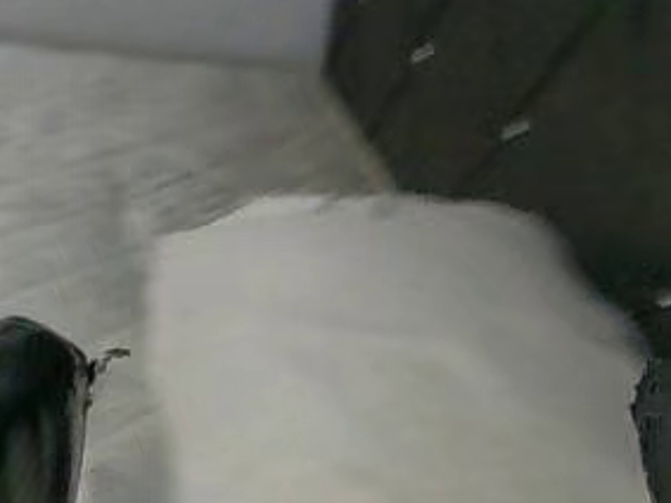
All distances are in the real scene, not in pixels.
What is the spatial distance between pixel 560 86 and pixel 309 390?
0.410 m

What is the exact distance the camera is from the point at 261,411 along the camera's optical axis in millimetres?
552

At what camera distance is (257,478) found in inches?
20.06

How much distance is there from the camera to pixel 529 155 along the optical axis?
87.3cm

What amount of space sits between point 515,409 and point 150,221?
0.585 metres

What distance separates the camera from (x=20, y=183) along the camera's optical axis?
3.404 ft

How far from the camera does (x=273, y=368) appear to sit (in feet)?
1.893

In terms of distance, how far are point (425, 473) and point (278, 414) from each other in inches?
4.04

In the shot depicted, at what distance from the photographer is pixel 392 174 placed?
1.200 metres

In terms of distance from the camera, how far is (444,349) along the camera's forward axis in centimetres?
56.4

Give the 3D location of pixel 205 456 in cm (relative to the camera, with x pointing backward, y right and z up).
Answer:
(-55.7, -7.6, -12.0)

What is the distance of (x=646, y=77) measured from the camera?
0.717 m

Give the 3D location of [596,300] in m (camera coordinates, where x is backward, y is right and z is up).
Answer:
(-0.698, 0.185, -0.036)

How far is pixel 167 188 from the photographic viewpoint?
3.588ft

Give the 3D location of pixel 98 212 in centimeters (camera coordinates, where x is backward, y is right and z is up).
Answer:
(-101.4, -24.9, 4.1)
